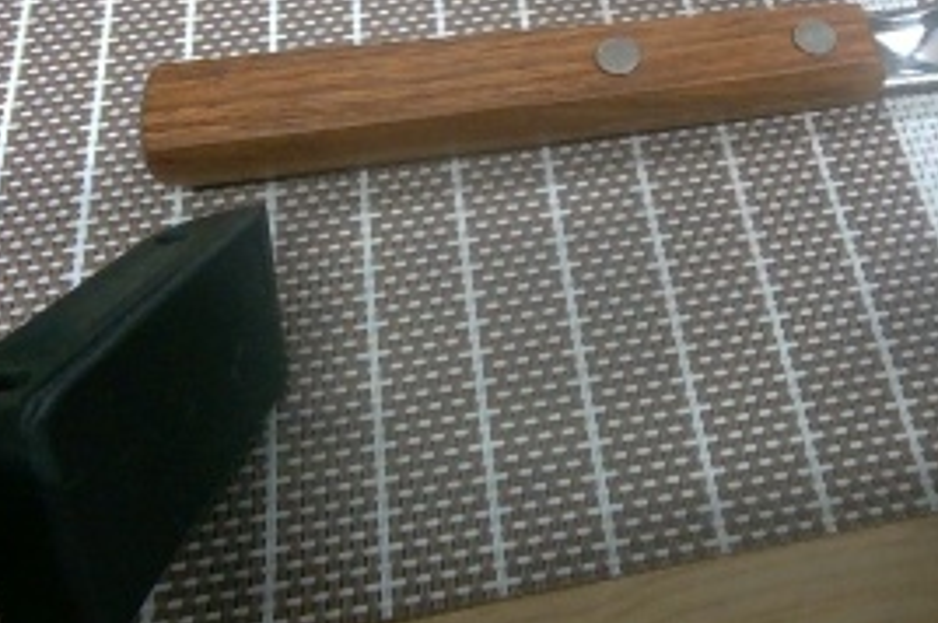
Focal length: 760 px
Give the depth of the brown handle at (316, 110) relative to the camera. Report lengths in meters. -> 0.096 m
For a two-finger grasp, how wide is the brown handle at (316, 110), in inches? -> 0.6 in
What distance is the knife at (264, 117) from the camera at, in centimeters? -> 9.5 cm
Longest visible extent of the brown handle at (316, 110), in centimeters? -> 9.5 cm
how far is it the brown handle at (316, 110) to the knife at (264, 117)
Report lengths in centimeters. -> 0.7 cm
